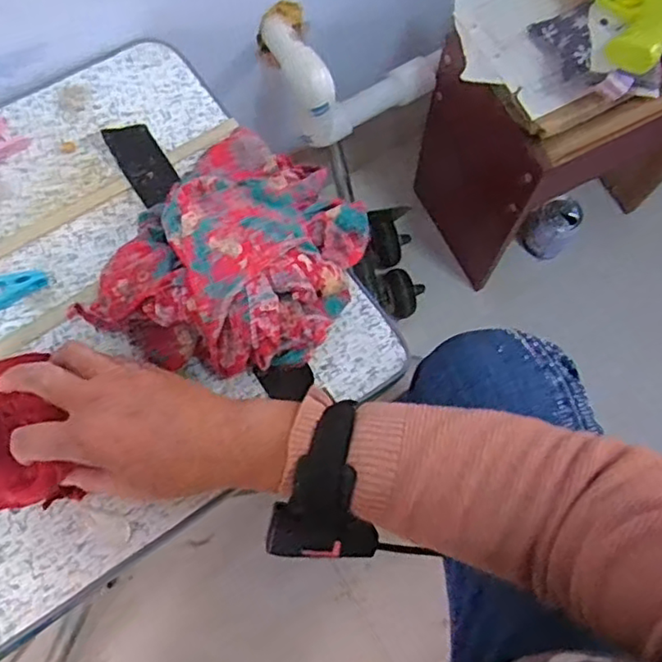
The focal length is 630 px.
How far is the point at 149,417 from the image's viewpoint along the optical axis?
0.39 m

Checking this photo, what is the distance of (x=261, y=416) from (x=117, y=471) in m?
0.09

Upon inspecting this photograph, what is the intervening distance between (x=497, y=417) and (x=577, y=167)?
2.194 ft

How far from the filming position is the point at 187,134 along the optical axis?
1.802 ft

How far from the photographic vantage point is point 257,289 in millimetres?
420

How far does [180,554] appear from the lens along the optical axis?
2.782 feet

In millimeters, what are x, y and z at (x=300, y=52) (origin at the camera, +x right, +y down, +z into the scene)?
(-31, -288, 651)

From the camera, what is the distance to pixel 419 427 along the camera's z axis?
377 mm

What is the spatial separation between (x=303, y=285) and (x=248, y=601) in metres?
0.57

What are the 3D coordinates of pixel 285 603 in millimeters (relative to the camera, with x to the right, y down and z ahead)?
(-60, 358, 841)

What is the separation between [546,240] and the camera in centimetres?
91.6

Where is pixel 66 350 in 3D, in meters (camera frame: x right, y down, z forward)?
(-0.176, 0.013, 0.426)

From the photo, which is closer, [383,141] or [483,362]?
[483,362]

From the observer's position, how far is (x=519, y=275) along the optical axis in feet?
3.33

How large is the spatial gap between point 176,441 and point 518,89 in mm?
472

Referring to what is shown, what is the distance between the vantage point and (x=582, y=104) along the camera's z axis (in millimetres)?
610

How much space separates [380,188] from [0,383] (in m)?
0.71

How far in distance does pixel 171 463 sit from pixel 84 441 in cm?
5.4

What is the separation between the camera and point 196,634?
822 mm

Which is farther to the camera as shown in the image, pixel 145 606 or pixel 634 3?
pixel 145 606

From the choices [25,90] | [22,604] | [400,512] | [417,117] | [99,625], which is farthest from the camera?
[417,117]

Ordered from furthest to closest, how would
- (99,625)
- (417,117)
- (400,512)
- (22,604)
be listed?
(417,117)
(99,625)
(22,604)
(400,512)
